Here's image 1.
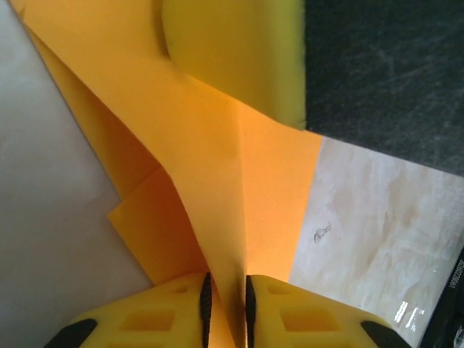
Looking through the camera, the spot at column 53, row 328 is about 6.8 centimeters away.
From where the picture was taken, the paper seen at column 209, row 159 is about 8.8 centimeters away.
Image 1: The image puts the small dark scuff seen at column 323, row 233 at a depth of 14.3 centimeters.
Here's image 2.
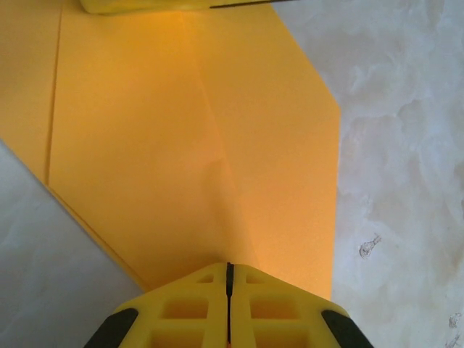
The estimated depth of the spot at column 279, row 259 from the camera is 10.5 centimeters.
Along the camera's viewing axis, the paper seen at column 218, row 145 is 9.8 centimeters out.
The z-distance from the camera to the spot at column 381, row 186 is 12.8 centimeters.
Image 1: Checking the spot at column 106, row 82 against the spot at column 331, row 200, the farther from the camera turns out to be the spot at column 331, row 200.
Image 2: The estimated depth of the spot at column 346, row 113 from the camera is 12.2 centimeters.
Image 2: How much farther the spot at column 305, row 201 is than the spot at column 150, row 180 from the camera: 2.2 centimeters.
